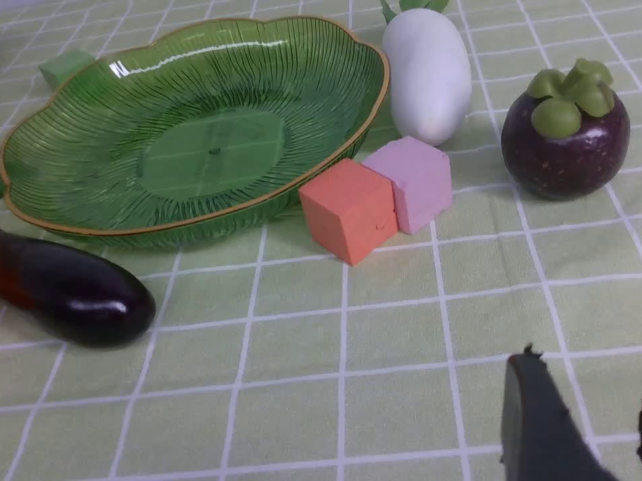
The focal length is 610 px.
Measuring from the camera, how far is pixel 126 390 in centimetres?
28.7

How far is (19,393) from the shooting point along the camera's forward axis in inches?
11.79

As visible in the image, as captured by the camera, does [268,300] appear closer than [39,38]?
Yes

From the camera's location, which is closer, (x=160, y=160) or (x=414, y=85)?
(x=414, y=85)

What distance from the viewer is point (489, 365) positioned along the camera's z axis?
25.4 centimetres

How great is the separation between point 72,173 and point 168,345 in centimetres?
17.3

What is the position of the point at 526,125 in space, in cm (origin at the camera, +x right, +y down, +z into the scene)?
(10.2, -5.7, 29.8)

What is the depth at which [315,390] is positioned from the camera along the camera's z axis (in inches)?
10.40

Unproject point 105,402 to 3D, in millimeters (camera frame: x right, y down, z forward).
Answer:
(-98, 74, 284)

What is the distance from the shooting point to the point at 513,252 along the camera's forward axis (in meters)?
0.298

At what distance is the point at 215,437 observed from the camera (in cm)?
25.8

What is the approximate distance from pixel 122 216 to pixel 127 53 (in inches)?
6.25

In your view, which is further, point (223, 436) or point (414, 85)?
point (414, 85)

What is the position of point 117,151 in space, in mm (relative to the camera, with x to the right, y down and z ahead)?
(-144, -63, 443)

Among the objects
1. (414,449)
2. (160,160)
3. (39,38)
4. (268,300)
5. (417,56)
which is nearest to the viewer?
(414,449)

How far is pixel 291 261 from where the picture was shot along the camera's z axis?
12.91 inches

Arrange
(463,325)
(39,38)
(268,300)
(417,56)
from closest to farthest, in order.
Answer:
(463,325), (268,300), (417,56), (39,38)

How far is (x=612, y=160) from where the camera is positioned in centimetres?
29.2

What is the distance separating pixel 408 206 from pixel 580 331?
0.103m

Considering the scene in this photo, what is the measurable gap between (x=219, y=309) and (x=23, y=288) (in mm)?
93

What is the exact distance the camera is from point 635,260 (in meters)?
0.278

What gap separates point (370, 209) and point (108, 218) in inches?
6.87

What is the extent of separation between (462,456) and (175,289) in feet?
0.578
